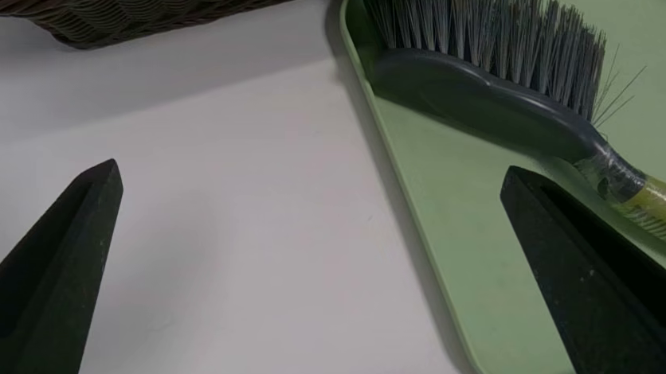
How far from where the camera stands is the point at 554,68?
299 mm

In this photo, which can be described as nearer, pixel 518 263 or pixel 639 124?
pixel 518 263

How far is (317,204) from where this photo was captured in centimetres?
29.8

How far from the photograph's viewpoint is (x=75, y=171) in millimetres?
283

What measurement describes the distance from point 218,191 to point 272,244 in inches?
1.74

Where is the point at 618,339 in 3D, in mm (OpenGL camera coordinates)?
(45, -24, -87)

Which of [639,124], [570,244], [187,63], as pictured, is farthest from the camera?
[639,124]

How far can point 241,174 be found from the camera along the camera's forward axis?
29.7 cm

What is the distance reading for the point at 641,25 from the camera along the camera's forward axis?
36.6 cm

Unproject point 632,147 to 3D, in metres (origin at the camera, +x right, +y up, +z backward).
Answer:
(0.181, 0.024, -0.336)

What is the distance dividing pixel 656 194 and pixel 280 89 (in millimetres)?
215

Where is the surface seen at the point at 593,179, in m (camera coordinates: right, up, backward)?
(0.143, 0.004, -0.305)

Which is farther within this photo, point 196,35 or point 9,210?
point 196,35

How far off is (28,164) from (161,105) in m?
0.085

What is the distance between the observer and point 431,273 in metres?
0.295

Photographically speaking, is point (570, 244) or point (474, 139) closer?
point (570, 244)

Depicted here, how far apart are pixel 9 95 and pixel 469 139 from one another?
0.282 m

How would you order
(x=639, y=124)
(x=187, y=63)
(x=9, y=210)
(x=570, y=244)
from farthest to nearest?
(x=639, y=124), (x=187, y=63), (x=9, y=210), (x=570, y=244)

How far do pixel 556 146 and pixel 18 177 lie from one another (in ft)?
1.011

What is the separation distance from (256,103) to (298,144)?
0.121 feet

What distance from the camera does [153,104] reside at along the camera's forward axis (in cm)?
30.3

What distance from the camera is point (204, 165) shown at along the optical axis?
29.6 cm

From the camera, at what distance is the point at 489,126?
308 millimetres
